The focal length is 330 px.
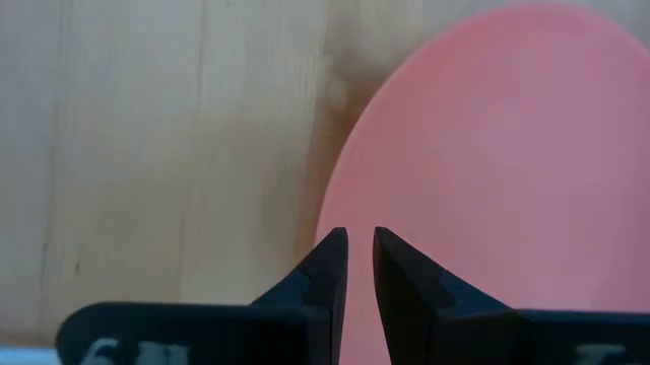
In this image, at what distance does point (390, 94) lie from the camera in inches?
5.85

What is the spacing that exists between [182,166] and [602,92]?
232 mm

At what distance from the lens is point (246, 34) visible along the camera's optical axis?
0.429ft

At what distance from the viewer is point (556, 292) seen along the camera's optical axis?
20.3 centimetres

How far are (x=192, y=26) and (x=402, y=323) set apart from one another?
12.5 cm

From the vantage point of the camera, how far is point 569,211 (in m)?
0.199

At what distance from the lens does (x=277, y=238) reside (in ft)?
0.477

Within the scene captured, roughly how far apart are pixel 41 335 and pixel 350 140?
0.140 meters

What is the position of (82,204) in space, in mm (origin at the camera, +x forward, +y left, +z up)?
(119, 89, -7)

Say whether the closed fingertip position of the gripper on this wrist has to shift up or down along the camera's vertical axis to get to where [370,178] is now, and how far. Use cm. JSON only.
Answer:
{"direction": "up", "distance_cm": 2.2}

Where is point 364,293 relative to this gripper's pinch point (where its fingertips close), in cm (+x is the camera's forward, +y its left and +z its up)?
(4.8, -0.7, -3.3)

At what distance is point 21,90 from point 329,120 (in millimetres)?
110

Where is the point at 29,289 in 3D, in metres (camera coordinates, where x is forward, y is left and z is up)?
(0.116, 0.106, -0.037)

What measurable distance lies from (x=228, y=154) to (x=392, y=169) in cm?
7.5

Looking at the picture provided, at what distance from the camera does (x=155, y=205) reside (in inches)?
5.00

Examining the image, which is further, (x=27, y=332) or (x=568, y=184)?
(x=568, y=184)

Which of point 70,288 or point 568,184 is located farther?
point 568,184

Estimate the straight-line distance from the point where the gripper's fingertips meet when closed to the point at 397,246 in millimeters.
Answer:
22

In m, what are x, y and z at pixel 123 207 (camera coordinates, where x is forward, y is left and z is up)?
(0.123, 0.077, -0.008)

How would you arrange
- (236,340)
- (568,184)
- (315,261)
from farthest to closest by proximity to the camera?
(568,184), (315,261), (236,340)

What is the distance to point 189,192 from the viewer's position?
0.429ft

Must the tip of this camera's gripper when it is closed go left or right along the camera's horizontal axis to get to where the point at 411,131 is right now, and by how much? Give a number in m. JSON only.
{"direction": "right", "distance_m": 0.030}

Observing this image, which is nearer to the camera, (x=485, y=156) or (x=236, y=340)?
(x=236, y=340)

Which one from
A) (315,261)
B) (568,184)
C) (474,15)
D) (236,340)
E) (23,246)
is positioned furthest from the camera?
(568,184)

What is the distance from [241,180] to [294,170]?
0.075 ft

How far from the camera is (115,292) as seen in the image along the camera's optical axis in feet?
0.412

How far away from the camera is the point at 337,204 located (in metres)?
0.148
